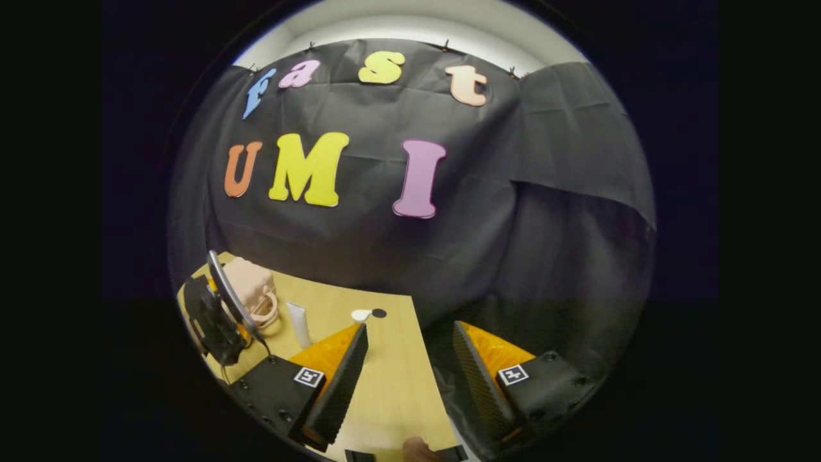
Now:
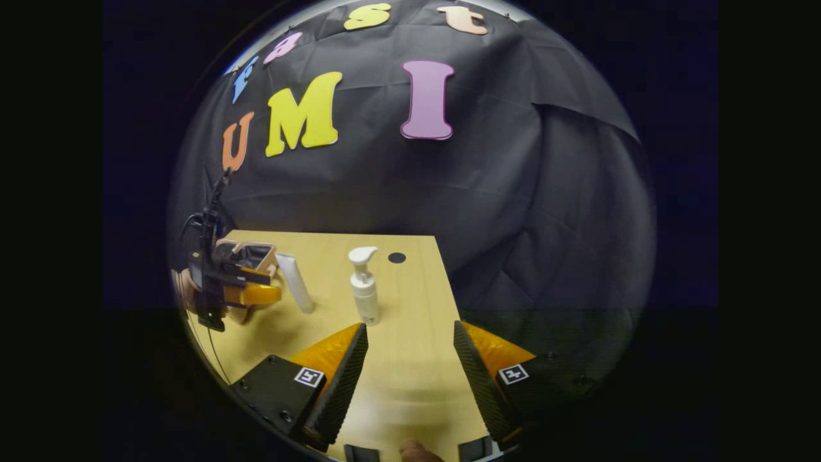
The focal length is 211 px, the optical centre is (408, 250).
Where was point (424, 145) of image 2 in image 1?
[410, 220]
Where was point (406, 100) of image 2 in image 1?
[401, 179]
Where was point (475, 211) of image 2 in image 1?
[448, 277]
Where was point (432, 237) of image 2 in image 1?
[409, 297]
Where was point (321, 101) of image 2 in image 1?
[326, 162]
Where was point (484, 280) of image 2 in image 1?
[452, 336]
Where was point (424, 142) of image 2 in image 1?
[411, 218]
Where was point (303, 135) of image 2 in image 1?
[306, 191]
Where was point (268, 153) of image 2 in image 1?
[271, 195]
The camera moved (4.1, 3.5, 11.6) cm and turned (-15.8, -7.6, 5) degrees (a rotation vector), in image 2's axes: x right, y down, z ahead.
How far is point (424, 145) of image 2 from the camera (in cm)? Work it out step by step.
In image 1: (410, 220)
Lens distortion: too large to triangulate
Depth by eye: about 62.7 cm
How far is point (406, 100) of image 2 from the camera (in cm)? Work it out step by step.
In image 1: (401, 179)
Lens distortion: too large to triangulate
Depth by eye: about 52.2 cm
